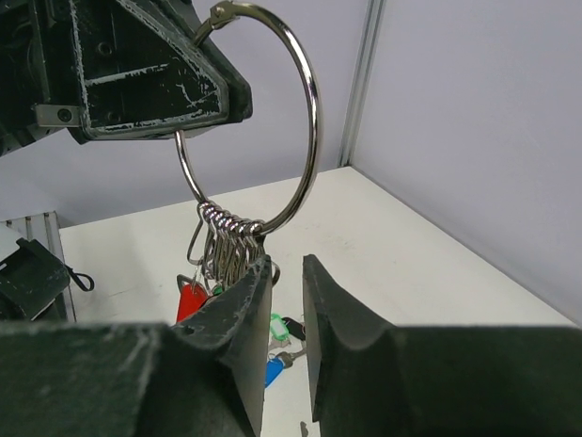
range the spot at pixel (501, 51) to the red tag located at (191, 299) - 699 millimetres
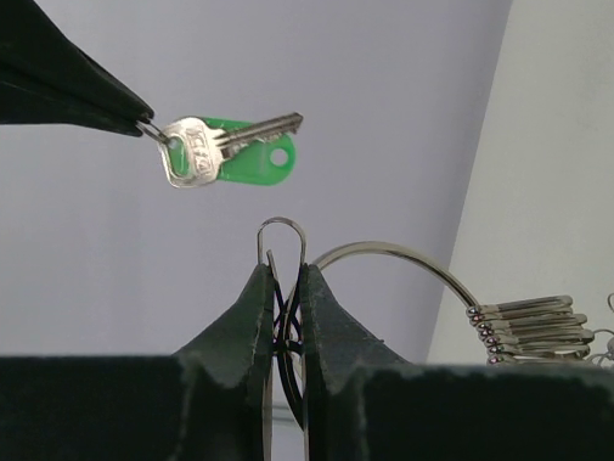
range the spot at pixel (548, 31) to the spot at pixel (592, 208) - 218 millimetres
